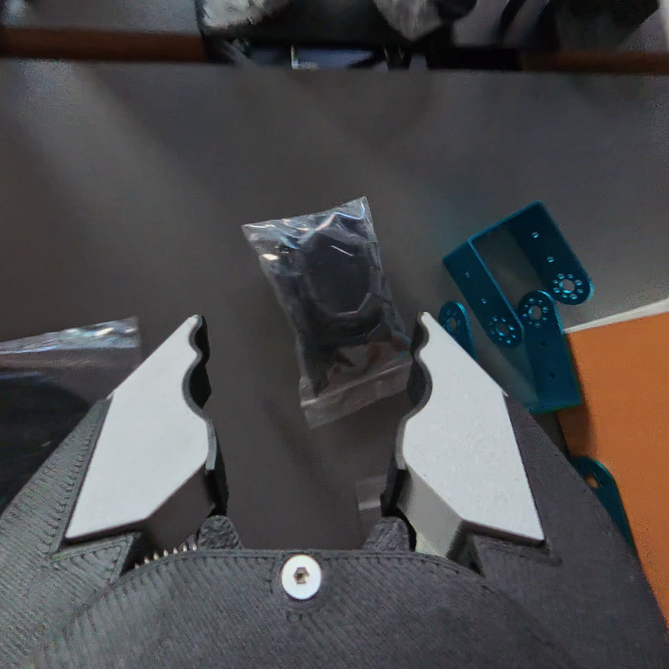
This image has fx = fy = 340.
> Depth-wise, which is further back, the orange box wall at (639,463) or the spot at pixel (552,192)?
Farther: the spot at pixel (552,192)
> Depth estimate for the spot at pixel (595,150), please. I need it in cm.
I'd estimate 25.2 centimetres.
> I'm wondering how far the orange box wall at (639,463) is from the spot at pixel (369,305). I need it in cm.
That's roughly 14.6 centimetres.
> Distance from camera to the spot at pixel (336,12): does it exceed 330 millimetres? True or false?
False
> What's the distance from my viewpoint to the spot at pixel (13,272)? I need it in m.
Somewhere near 0.149 metres.
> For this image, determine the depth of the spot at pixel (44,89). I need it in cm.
16.9 centimetres or so.
